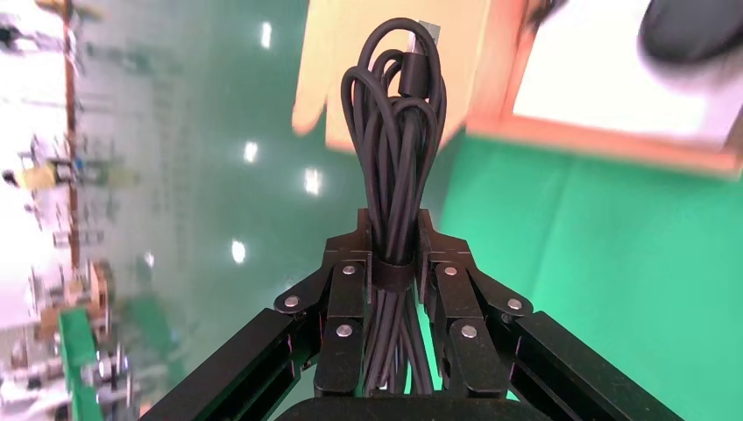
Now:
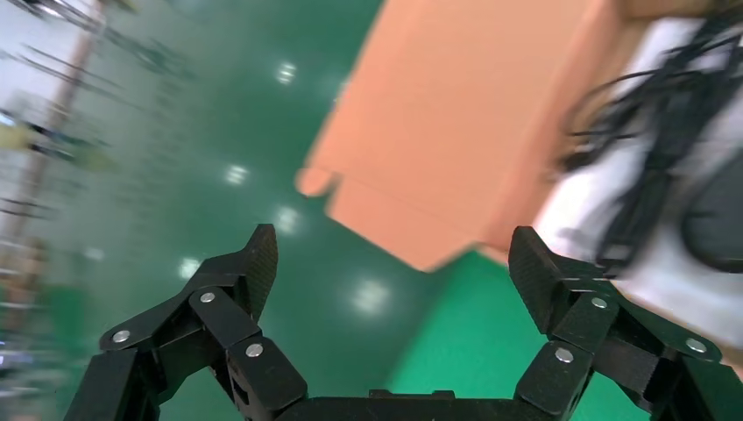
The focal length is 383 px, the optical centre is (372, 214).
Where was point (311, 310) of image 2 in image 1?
hidden
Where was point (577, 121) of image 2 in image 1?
out of view
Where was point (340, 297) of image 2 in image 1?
hidden
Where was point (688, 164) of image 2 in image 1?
out of view
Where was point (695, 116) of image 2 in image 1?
out of view
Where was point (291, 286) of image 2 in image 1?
[326, 235]
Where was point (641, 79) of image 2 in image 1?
out of view
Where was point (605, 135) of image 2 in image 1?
out of view
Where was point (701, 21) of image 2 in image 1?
out of view
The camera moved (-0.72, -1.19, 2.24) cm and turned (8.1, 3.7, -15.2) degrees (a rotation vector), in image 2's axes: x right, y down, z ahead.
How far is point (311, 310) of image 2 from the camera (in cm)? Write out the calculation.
Match in image 1: hidden, so can't triangulate
Depth ~ 43.4 cm
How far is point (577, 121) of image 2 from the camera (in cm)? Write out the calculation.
Match in image 1: out of view, so can't triangulate
Depth ~ 32.0 cm
